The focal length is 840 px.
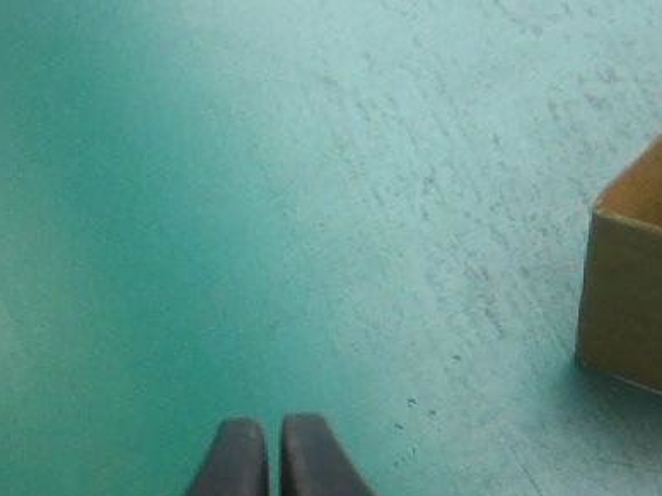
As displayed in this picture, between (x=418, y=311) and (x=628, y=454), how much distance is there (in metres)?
0.11

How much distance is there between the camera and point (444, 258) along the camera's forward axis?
42.0cm

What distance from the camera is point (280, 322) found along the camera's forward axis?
421 millimetres

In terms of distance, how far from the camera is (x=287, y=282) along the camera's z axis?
428mm

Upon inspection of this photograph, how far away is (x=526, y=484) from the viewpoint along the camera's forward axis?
382 mm

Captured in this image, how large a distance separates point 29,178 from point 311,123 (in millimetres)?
163

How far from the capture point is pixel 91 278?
1.455 feet

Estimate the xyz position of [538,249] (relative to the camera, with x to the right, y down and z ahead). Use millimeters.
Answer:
(99, 1, 415)

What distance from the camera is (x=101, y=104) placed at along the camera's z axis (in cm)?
47.7

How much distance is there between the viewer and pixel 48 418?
0.42 m

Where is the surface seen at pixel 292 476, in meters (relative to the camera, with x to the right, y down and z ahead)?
(-0.004, 0.026, 0.097)

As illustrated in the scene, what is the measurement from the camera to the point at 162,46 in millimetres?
483

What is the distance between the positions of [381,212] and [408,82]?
0.244 ft

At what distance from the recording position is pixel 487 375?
400 millimetres

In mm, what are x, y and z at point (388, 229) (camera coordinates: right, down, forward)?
(29, -9, 429)

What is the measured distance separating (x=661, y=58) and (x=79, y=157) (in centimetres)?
30.8

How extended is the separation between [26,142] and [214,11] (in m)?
0.13

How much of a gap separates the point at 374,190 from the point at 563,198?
0.300 ft
